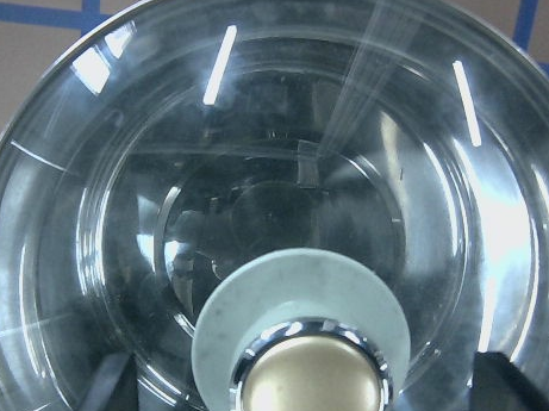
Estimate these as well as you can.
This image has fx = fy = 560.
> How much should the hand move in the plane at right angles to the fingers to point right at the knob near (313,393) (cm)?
0.2 cm to the right and 0.0 cm down
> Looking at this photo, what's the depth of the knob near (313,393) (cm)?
14.6 cm
